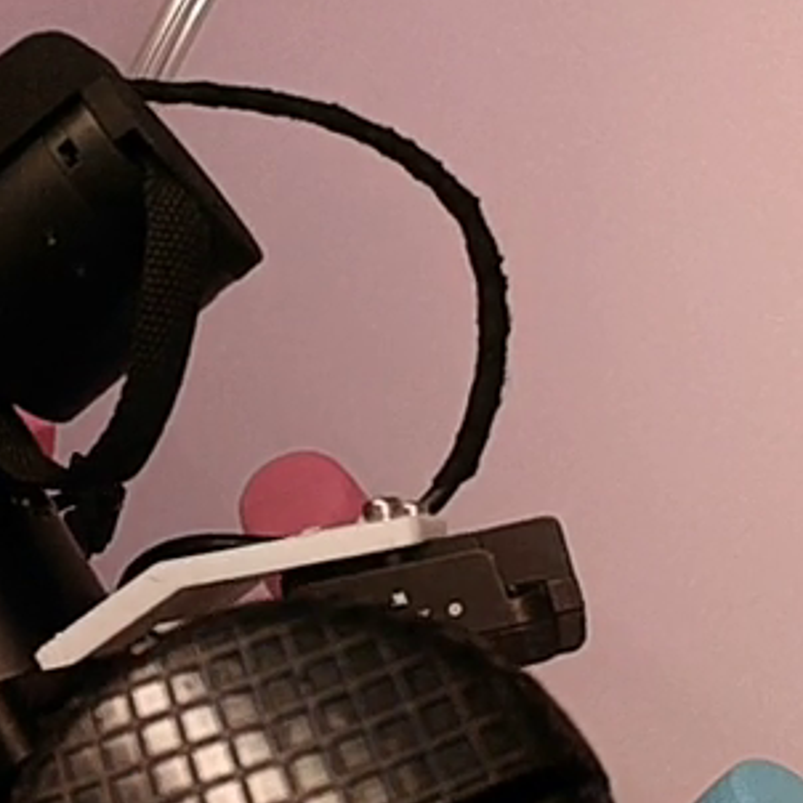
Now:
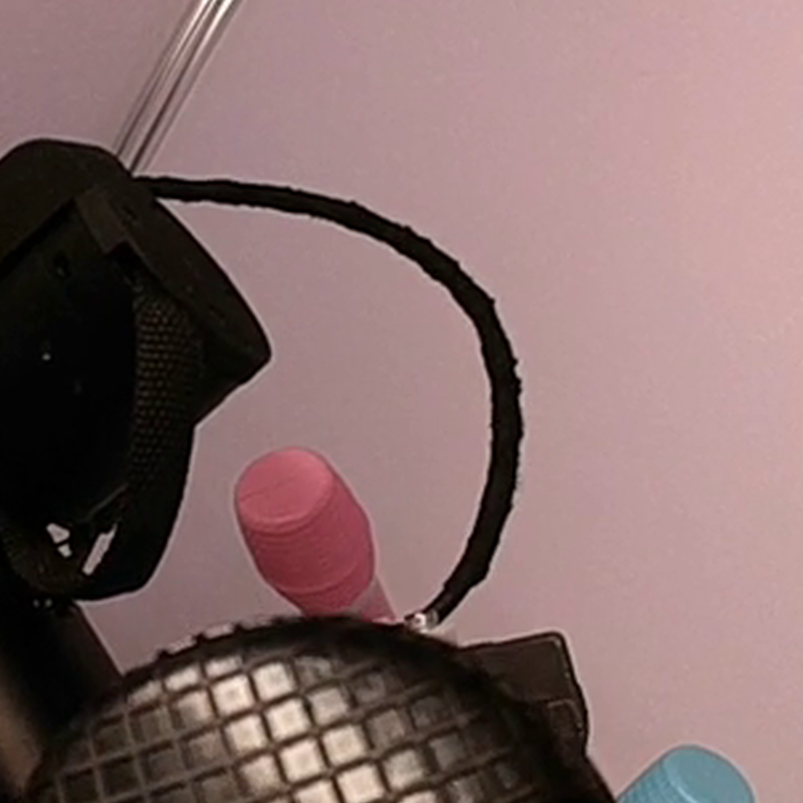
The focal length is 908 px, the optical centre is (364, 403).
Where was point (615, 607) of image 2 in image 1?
[633, 604]
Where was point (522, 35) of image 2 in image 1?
[507, 16]
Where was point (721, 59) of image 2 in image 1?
[716, 31]
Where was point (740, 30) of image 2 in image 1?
[734, 1]
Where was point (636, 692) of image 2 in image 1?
[659, 692]
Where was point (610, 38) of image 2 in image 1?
[599, 14]
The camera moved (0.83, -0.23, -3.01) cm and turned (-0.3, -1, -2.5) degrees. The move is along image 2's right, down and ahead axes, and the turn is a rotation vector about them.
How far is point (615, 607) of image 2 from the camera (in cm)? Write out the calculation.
Same point in image 1: (633, 604)
Lens distortion: too large to triangulate
Depth by eye ≈ 59.7 cm
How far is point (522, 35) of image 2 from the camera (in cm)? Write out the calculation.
Same point in image 1: (507, 16)
Lens distortion: too large to triangulate
Depth by eye ≈ 68.3 cm
